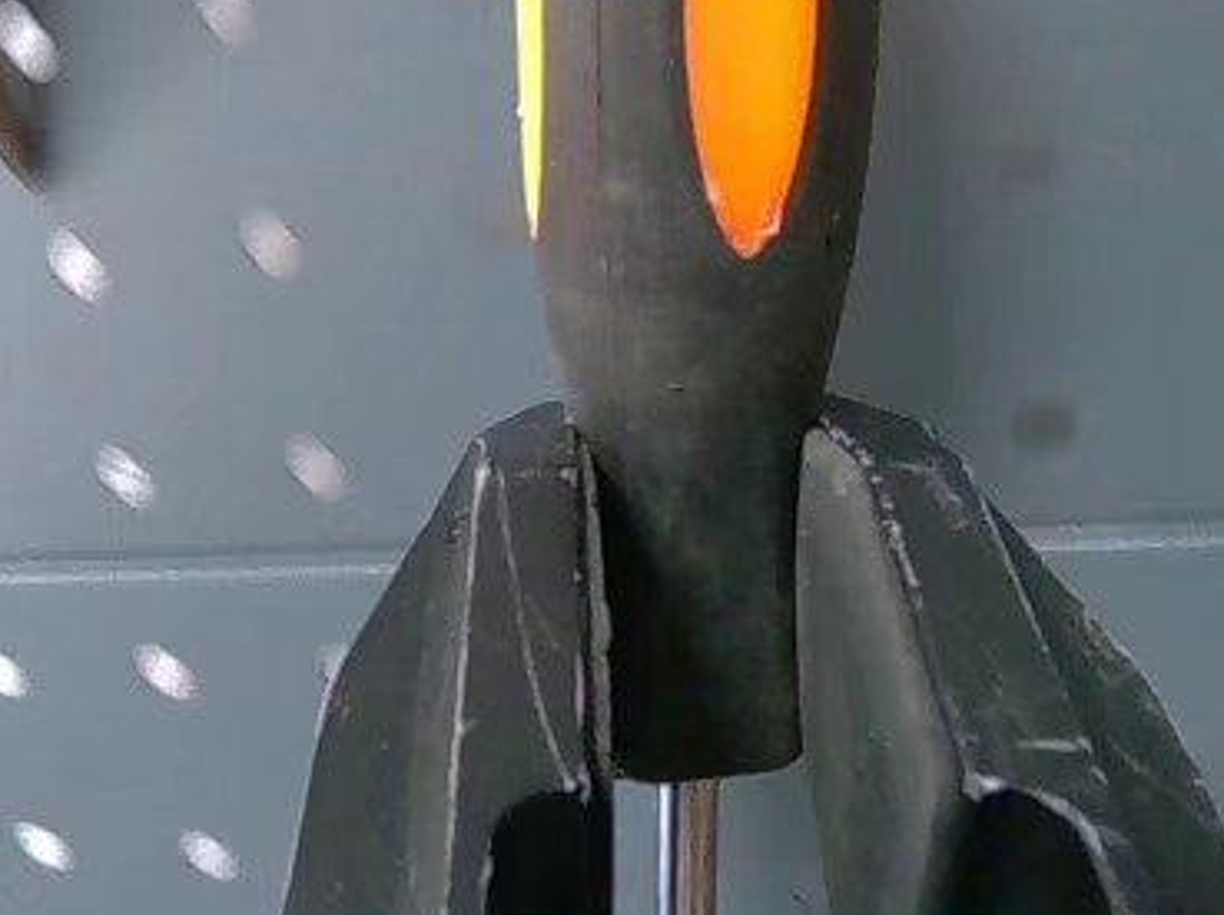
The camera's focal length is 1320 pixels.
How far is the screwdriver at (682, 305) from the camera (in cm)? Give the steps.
Actual size ~ 1.9 cm
Endpoints: (548, 305), (840, 305)
Size in pixels = 840 - 548 = 292 px
Depth = focal length * actual size / size in pixels = 1320 * 1.9 / 292 = 8.6 cm
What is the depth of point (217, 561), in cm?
14.3
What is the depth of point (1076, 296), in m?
0.121
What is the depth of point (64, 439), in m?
0.142
